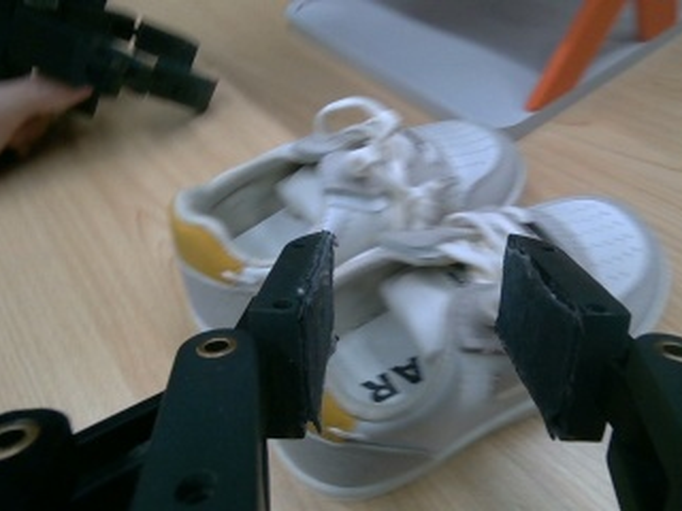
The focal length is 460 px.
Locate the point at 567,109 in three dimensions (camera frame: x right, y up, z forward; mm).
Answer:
(136, 88, 266)

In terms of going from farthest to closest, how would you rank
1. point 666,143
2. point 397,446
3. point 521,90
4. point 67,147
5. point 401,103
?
point 67,147, point 401,103, point 521,90, point 666,143, point 397,446

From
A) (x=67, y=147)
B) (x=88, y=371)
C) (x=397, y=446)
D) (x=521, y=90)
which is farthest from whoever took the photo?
(x=67, y=147)

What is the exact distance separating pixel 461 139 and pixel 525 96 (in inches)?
3.52

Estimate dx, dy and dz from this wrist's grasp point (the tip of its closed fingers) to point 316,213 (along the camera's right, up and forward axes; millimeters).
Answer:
(-27, 24, 63)

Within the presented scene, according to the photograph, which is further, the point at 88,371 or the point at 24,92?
the point at 24,92

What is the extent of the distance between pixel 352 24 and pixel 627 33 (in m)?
0.192

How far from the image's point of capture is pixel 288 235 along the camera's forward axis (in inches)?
7.97

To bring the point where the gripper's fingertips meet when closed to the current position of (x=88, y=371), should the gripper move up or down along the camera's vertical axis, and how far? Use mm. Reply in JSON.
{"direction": "down", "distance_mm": 42}

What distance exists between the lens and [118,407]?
194 mm

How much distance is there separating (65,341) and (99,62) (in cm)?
15.0

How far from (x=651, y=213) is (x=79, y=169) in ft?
1.072

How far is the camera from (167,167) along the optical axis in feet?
0.953

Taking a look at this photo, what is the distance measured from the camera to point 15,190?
0.299 metres

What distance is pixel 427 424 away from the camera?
13.3 cm

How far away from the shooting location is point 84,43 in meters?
0.257

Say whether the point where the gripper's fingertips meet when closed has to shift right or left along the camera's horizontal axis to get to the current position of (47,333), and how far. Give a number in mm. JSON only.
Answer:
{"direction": "left", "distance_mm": 154}

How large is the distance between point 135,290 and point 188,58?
0.203m

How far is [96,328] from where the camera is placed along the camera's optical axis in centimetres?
22.2

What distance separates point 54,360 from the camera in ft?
0.704

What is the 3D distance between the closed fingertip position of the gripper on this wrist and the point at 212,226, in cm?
7.3

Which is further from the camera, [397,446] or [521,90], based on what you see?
[521,90]

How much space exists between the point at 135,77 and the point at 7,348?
159 millimetres

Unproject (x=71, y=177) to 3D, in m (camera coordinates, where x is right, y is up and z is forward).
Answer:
(-0.165, 0.048, 0.299)

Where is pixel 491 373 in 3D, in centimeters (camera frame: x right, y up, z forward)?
(4.2, -3.3, 12.6)

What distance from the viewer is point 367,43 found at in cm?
33.0
